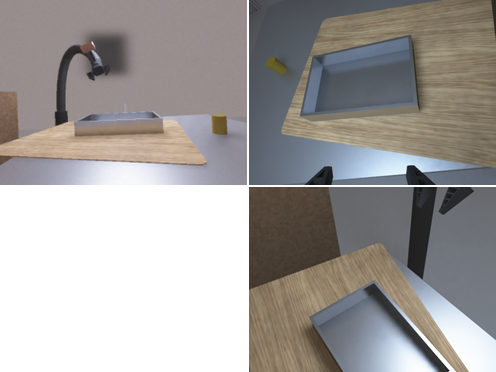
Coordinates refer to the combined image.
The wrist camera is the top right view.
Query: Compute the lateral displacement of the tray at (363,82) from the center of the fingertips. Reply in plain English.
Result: Measured sideways from the fingers, the position of the tray at (363,82) is 1.6 centimetres left.
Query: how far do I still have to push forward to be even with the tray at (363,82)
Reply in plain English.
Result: In the gripper's forward direction, the gap from the tips to the tray at (363,82) measures 32.0 centimetres.
